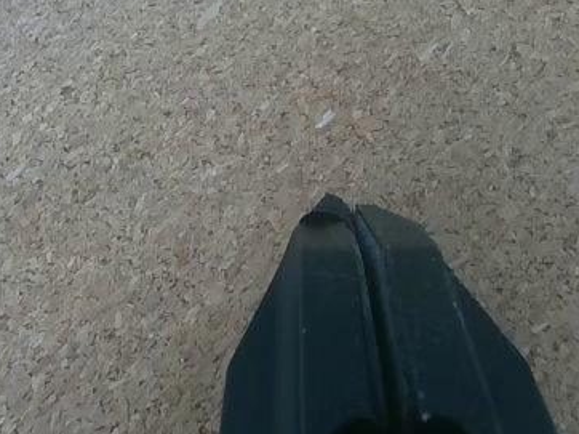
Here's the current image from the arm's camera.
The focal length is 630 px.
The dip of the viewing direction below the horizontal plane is 60°.
